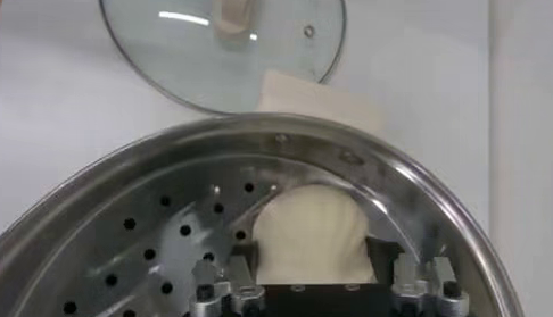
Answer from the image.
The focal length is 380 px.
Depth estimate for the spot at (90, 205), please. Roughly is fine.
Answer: Around 22 centimeters.
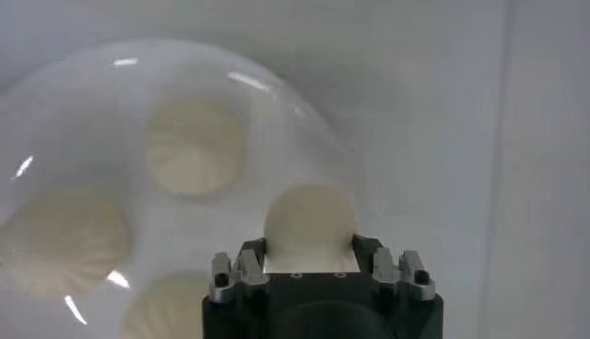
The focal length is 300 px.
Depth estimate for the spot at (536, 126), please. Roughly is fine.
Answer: Around 39 centimeters.
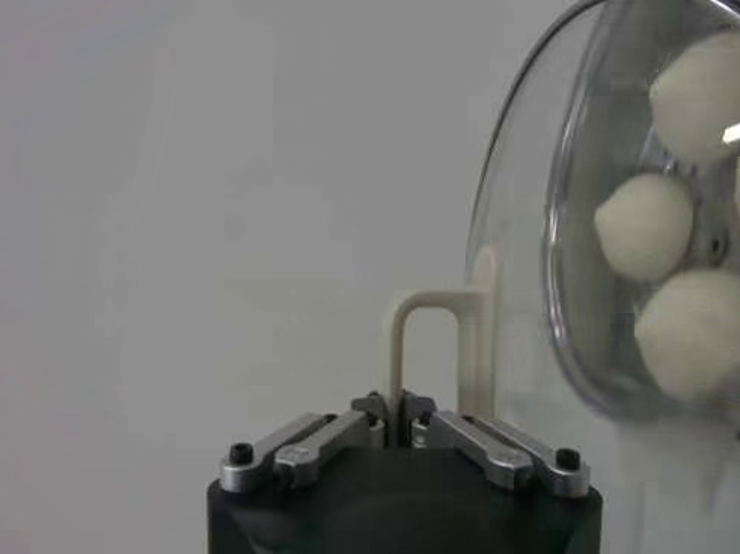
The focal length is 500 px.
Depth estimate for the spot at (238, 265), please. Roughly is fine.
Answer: Around 58 centimeters.
